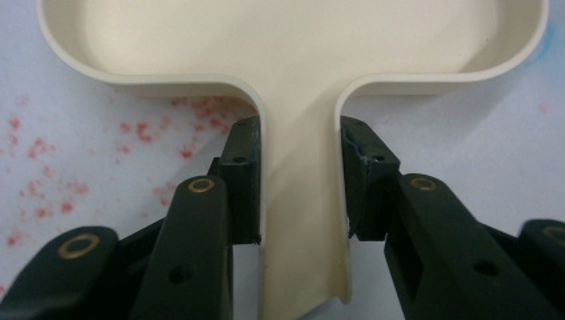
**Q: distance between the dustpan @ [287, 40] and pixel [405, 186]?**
Close to 6.9 centimetres.

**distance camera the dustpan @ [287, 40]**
Roughly 10.8 centimetres.

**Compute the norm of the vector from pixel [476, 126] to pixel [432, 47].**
Roughly 3.9 centimetres in a straight line.

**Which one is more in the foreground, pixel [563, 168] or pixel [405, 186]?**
Looks like pixel [405, 186].

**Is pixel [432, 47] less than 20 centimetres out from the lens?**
Yes.

